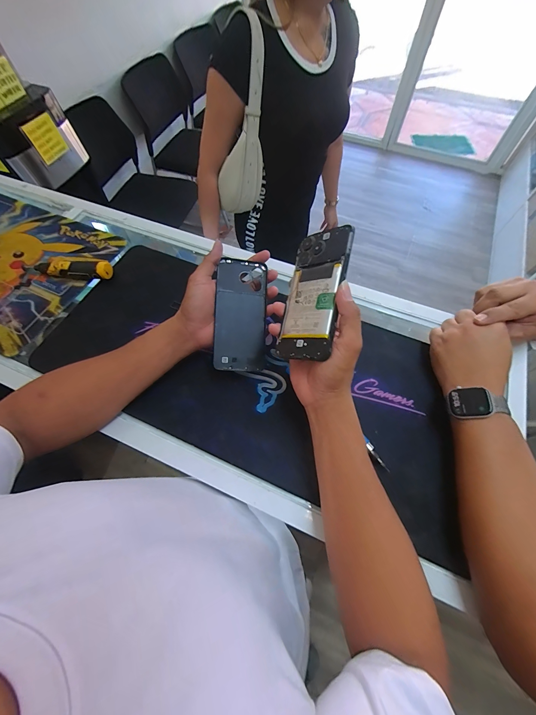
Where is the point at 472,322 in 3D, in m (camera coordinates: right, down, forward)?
(0.284, -0.048, 0.389)

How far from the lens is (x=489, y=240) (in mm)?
1934

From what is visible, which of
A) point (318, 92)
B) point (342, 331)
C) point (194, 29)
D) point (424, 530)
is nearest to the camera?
point (342, 331)

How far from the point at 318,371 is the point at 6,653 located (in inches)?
10.95

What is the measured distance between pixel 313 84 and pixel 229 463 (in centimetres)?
84.7

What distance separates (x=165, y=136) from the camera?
5.565ft

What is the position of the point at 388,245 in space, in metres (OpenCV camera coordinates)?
(0.854, -0.792, 1.994)

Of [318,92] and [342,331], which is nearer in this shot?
[342,331]

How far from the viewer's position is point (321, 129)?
2.445 ft

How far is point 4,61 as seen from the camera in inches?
25.24

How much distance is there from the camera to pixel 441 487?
357mm

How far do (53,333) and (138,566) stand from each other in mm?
417

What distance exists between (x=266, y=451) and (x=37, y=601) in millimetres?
262

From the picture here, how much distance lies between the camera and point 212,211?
884 millimetres

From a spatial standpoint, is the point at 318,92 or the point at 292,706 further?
the point at 318,92

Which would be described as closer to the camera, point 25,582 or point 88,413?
point 25,582

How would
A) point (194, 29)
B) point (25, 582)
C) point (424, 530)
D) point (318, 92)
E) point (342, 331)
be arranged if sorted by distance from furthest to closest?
point (194, 29) → point (318, 92) → point (424, 530) → point (342, 331) → point (25, 582)

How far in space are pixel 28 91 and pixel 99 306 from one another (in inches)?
29.97

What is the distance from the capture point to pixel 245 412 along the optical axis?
40.9 centimetres

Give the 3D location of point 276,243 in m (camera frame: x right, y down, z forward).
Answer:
(0.030, -0.394, 0.969)

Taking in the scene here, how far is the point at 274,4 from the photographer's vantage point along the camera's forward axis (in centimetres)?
58.6

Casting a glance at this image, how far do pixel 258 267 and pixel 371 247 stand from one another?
181.8 centimetres

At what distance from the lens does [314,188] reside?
0.88 m
